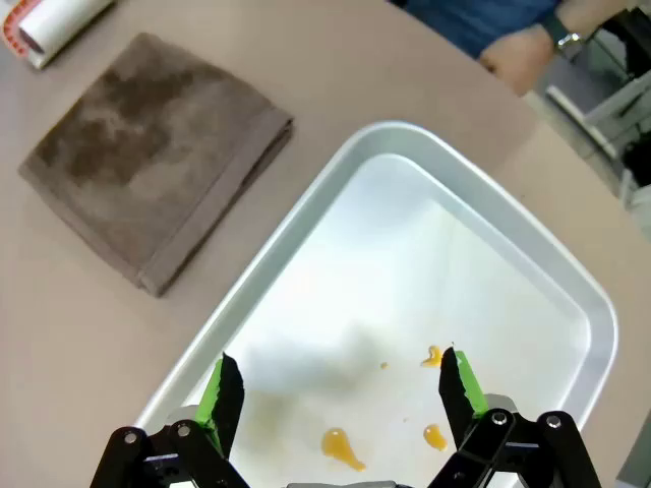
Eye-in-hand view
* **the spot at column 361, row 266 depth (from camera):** 25.6 centimeters.
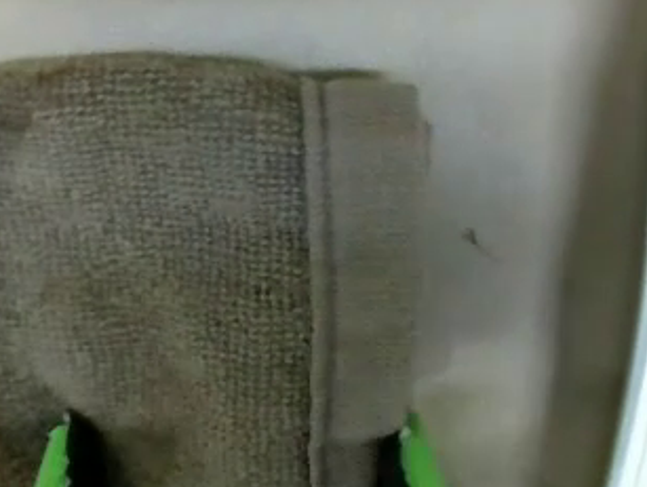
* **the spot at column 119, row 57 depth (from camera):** 12.8 centimeters.
